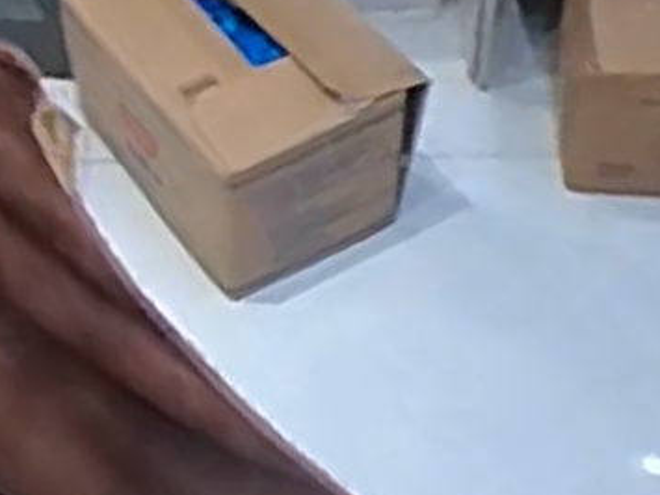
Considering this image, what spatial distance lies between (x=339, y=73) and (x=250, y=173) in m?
0.184

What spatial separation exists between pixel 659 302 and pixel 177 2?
0.700 metres

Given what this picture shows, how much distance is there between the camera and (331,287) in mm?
1784

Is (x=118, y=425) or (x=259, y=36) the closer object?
(x=118, y=425)

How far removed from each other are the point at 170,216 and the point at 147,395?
1.217m

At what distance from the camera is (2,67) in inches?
18.12

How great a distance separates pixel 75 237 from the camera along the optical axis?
17.99 inches

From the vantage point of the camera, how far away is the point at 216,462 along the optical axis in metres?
0.482

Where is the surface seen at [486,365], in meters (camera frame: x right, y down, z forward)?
(0.186, 0.141, 1.773)

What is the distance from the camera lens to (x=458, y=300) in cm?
180.1

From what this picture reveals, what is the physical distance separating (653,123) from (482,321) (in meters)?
0.310

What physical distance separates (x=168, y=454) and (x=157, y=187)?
1244 mm

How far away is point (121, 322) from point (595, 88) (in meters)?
1.370

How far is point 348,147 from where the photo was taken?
1665 millimetres

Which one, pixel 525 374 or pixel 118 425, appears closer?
pixel 118 425

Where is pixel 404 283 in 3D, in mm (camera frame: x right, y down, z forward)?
(91, 44, 1802)

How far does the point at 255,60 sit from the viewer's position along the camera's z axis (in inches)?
68.34

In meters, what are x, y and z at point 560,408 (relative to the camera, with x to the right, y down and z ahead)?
(0.270, 0.189, 1.748)

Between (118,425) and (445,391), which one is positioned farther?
(445,391)

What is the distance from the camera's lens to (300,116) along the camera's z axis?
5.488 feet

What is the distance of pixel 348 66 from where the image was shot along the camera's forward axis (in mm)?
1703
